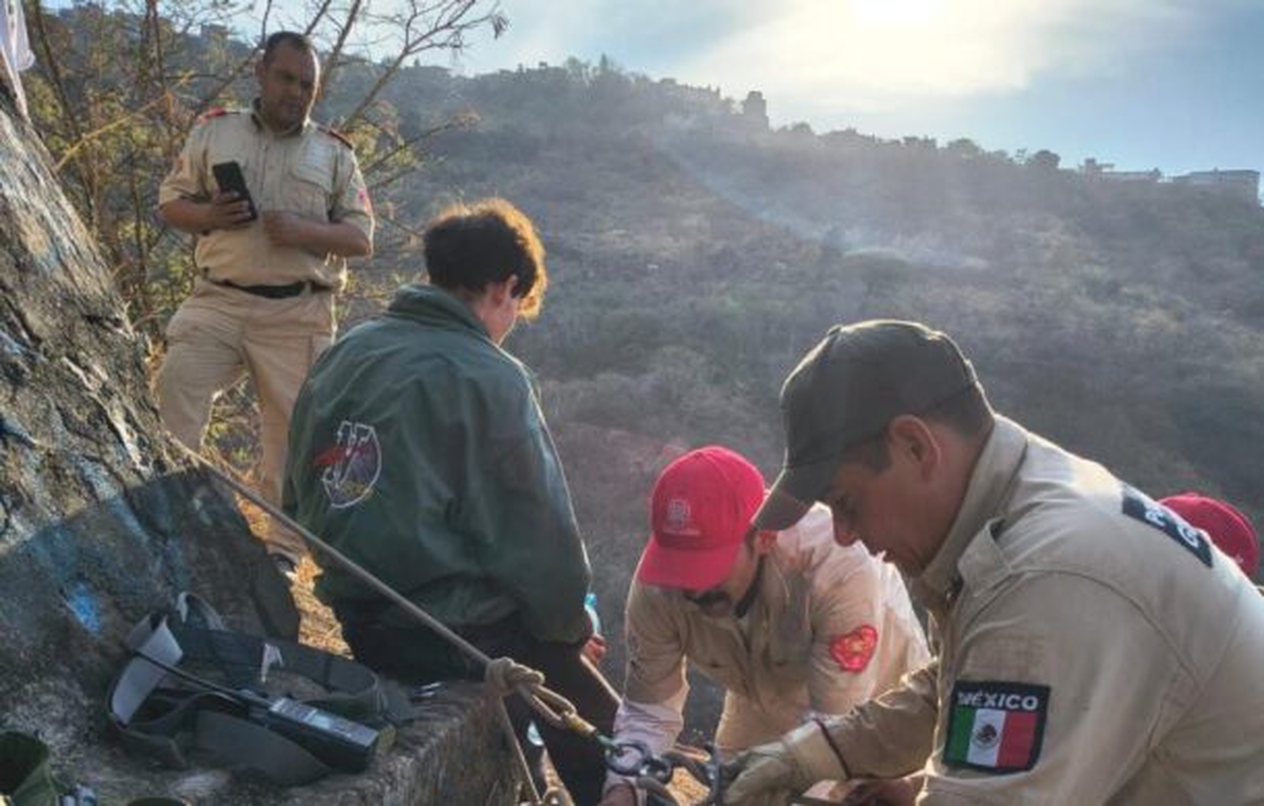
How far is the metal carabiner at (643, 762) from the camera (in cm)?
224.0
